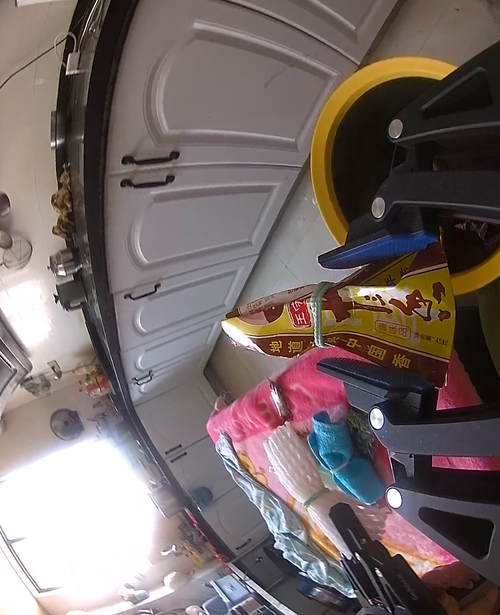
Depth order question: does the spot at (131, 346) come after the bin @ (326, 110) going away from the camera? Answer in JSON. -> {"estimate": true}
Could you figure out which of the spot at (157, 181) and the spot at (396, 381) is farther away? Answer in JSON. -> {"estimate": "spot at (157, 181)"}
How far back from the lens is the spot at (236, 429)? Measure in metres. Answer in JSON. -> {"estimate_m": 0.617}
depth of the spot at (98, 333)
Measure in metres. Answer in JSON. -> {"estimate_m": 1.271}
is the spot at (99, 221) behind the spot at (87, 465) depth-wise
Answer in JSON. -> {"estimate": false}
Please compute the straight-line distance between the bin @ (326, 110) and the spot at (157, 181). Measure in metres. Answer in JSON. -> {"estimate_m": 0.403}
